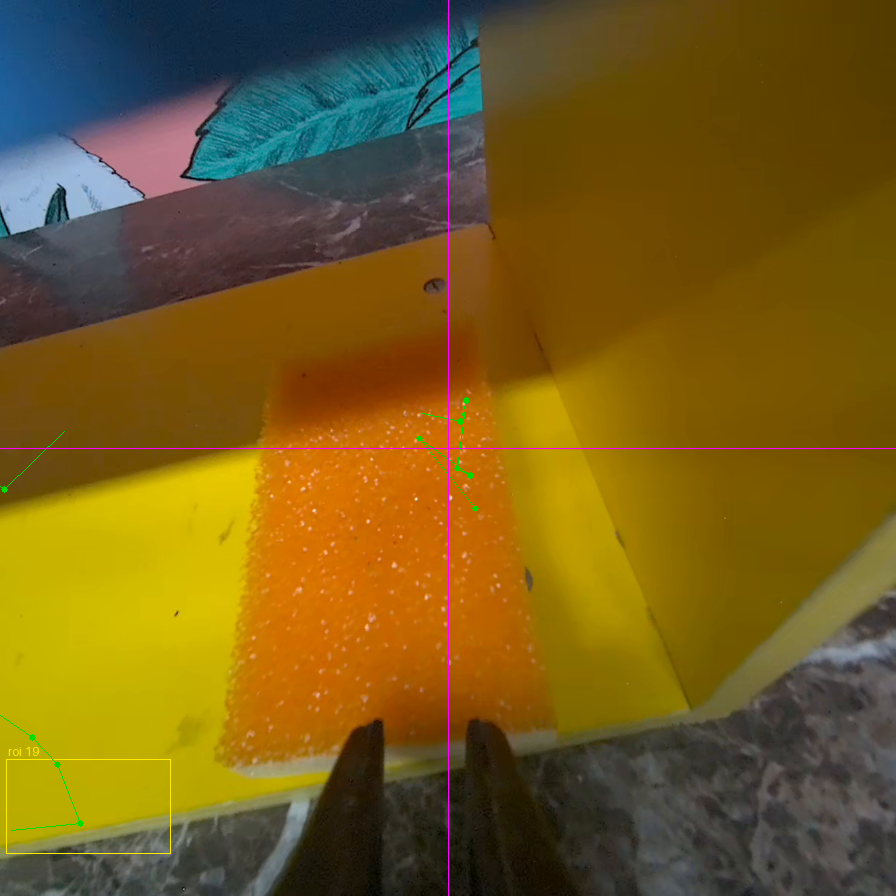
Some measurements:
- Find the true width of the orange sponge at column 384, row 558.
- Approximately 3.1 inches.
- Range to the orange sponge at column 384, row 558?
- Around 5.5 inches.
